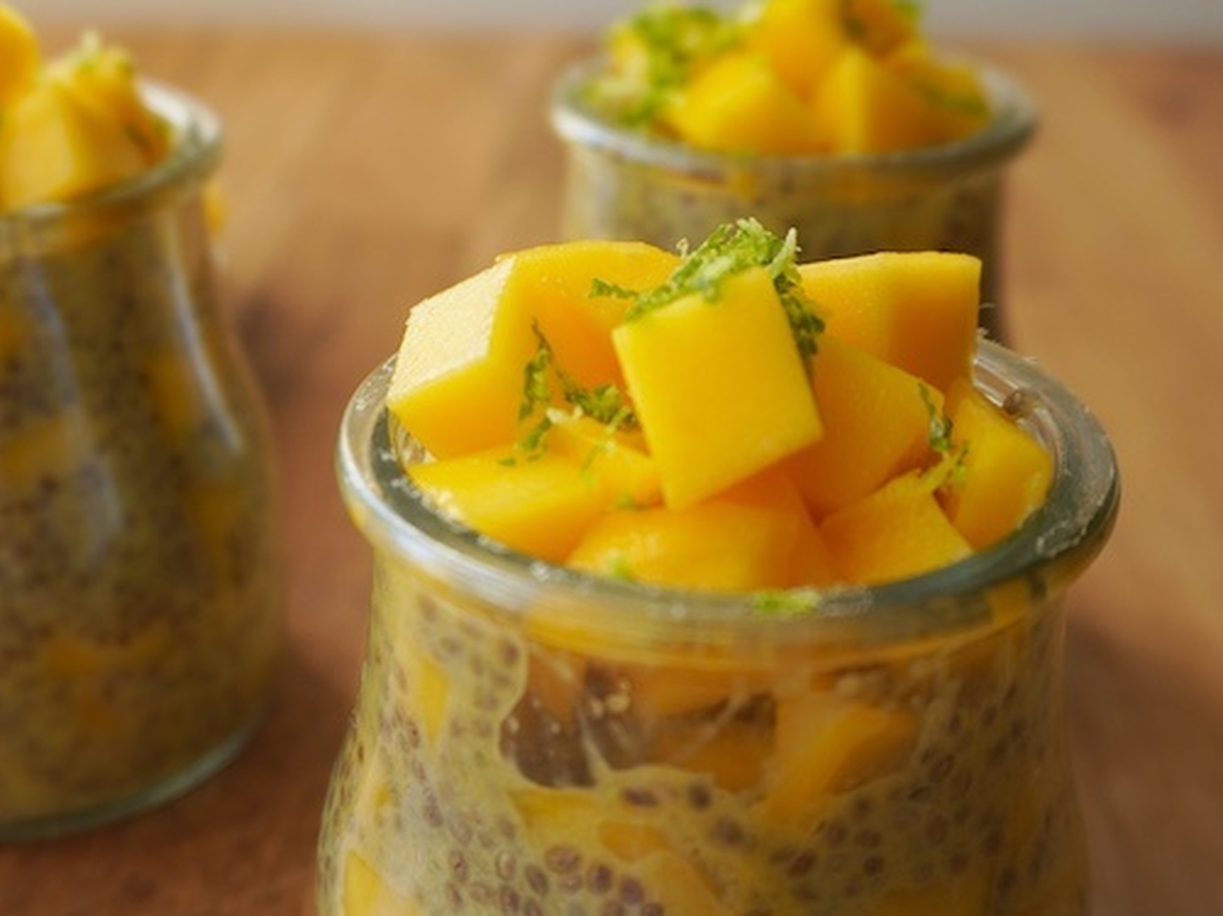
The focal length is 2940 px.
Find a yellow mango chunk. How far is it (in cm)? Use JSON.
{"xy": [506, 338], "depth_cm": 27.4}
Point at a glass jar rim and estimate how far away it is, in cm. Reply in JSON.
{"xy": [757, 614], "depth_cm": 25.4}
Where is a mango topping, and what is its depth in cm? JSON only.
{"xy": [718, 421], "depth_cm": 25.6}
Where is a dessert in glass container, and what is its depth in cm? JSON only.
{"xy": [709, 804], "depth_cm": 26.2}
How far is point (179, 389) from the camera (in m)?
0.372
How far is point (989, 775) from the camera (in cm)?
27.4
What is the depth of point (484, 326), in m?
0.275
